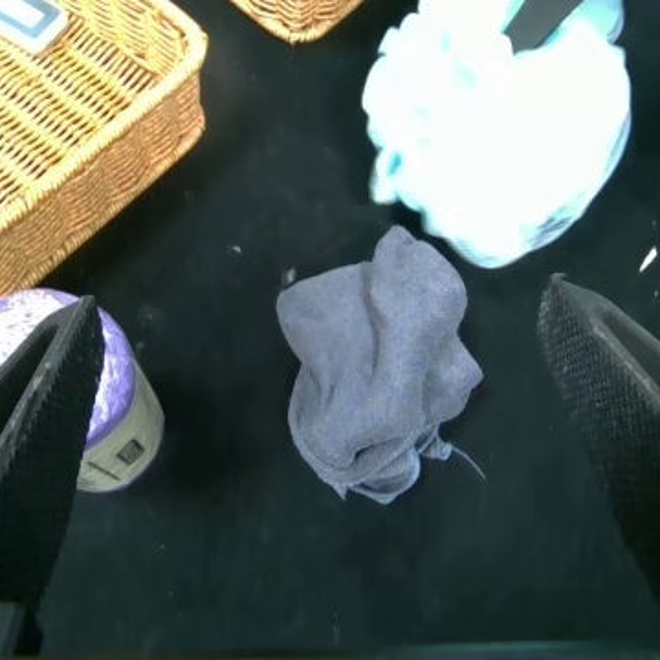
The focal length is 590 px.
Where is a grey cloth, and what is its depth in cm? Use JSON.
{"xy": [371, 314], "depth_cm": 28.7}
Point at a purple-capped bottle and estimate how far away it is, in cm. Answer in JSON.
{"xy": [127, 422], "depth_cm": 22.0}
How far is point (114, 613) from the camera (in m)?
0.276
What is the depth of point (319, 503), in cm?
30.1
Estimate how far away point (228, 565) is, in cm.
28.7
